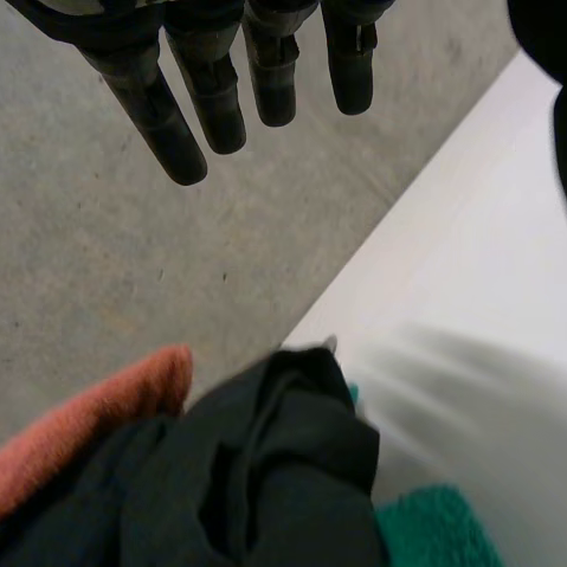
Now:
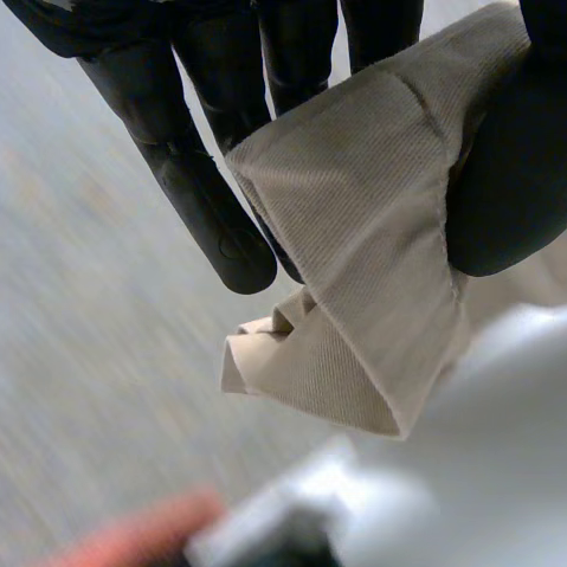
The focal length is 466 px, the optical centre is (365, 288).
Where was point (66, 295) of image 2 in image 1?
out of view
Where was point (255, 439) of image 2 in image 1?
[214, 313]
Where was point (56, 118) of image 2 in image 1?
out of view
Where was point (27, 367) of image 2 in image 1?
out of view
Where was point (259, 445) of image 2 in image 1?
[221, 318]
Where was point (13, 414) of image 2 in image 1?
out of view
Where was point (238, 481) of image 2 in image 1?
[212, 360]
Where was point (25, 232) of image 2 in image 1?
out of view
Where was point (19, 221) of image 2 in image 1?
out of view
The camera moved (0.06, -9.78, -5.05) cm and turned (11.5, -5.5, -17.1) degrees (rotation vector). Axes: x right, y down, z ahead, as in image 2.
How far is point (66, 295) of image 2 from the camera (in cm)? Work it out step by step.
In image 1: out of view, so can't triangulate
Estimated depth ≈ 51.1 cm
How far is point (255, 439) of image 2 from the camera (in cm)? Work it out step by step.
In image 1: (214, 313)
Lens distortion: small
Corrected for the turn = (214, 313) rotated by (-11.5, 5.5, 17.1) degrees = (244, 366)
Shift in y = 366 - 439 = -73 px
Pixels from centre = 366 - 288 = 78 px
Depth = (focal length × move down - pixels from centre × move ahead) / shift = (466 × (-9.78) - 78 × (-5.05)) / (-73) = (-4557.48 - (-393.9)) / (-73) = -4163.58 / (-73) = 57.0 cm
